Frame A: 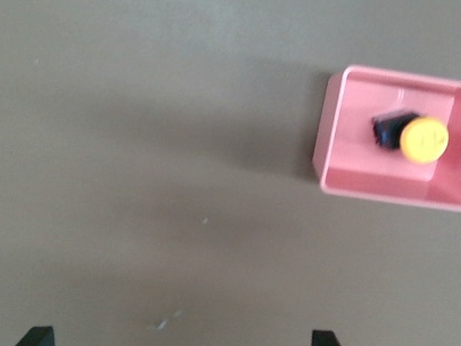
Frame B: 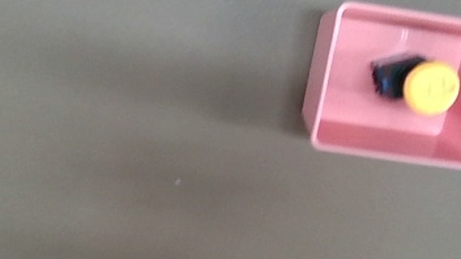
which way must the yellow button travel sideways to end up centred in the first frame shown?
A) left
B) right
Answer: A
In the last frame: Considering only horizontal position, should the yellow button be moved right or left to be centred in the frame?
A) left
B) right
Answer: A
